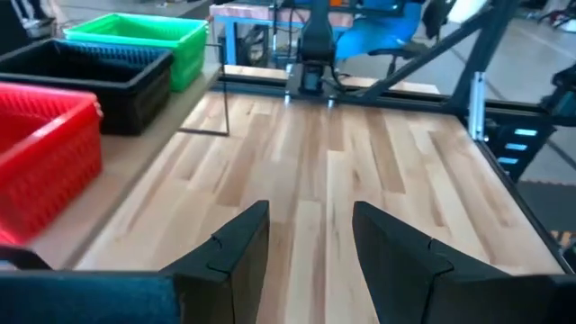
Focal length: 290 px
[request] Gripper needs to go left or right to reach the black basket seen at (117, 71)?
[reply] Left.
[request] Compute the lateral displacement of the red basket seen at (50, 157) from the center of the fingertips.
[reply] 17.0 cm left.
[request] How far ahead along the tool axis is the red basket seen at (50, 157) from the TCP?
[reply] 8.6 cm.
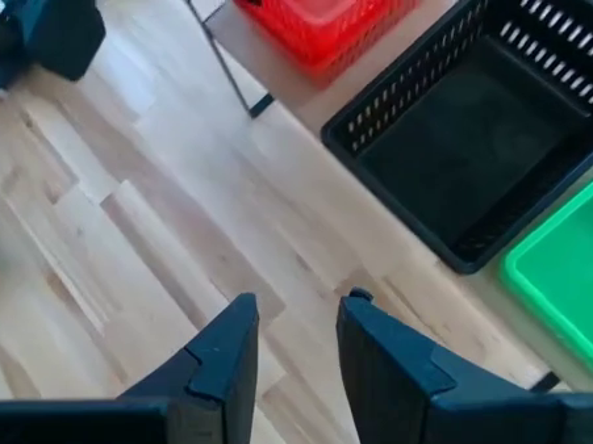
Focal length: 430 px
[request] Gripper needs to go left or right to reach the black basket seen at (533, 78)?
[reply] Right.
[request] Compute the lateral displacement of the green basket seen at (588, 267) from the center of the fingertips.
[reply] 19.1 cm right.
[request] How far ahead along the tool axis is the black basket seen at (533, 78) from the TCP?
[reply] 20.4 cm.
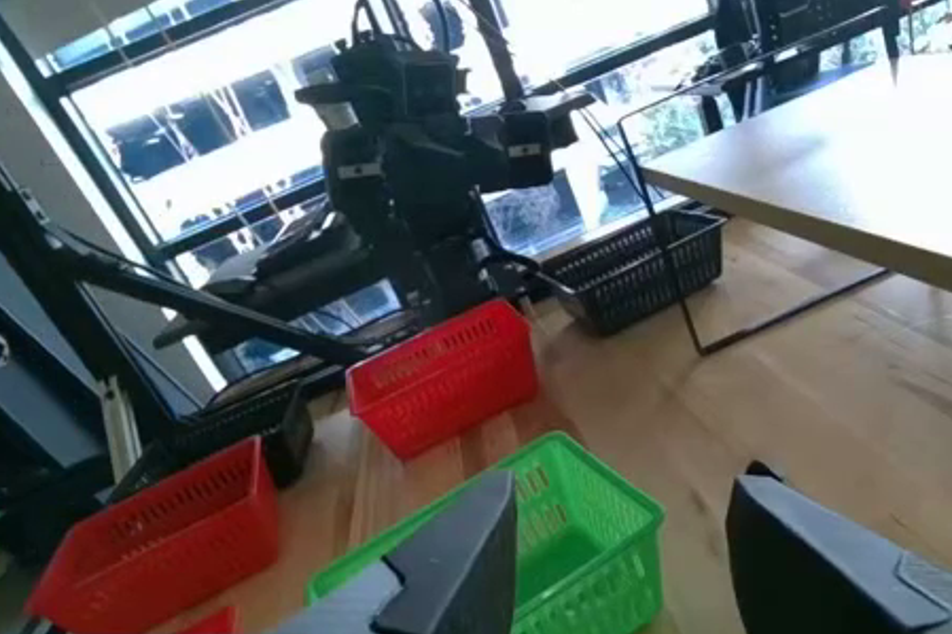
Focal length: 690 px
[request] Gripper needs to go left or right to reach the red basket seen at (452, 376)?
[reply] Left.
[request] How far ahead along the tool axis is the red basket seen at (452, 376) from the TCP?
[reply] 40.8 cm.
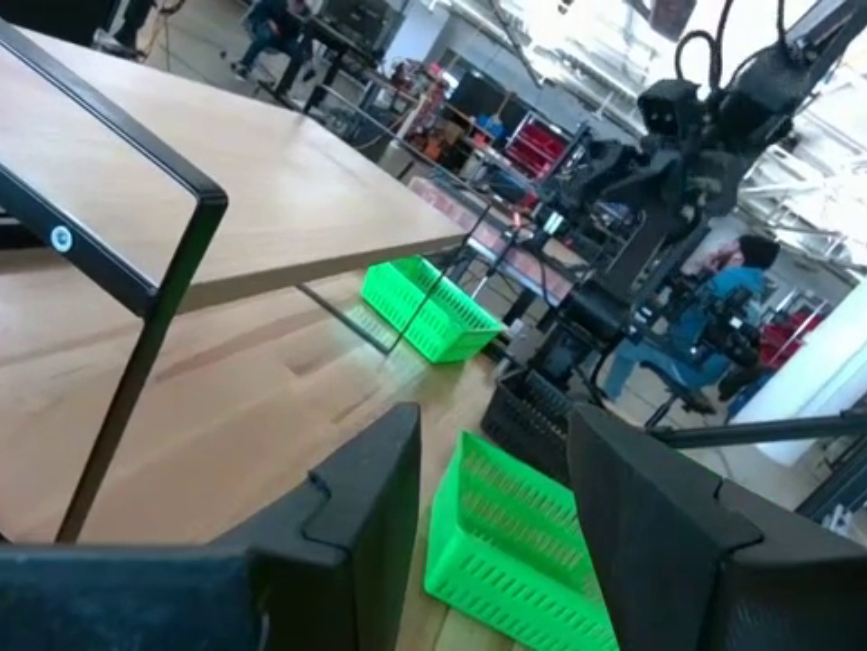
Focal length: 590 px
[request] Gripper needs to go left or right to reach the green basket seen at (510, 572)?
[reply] Right.
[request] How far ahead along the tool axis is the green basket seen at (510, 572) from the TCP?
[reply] 16.8 cm.
